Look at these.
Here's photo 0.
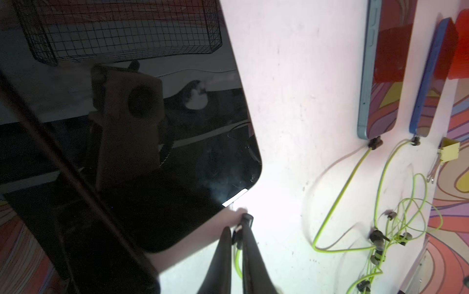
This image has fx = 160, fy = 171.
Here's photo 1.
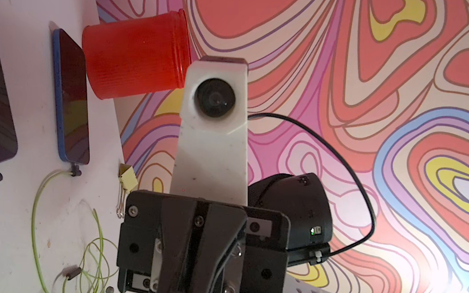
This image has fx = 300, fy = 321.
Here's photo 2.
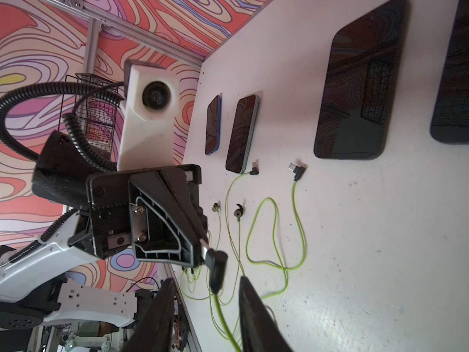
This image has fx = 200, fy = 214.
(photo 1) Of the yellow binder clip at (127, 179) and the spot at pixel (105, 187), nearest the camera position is the spot at pixel (105, 187).
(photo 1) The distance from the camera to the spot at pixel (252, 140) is 26.1 in.
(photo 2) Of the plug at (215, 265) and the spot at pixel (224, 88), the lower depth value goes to the plug at (215, 265).
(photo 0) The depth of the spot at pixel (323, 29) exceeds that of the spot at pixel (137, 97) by 2.0 in.
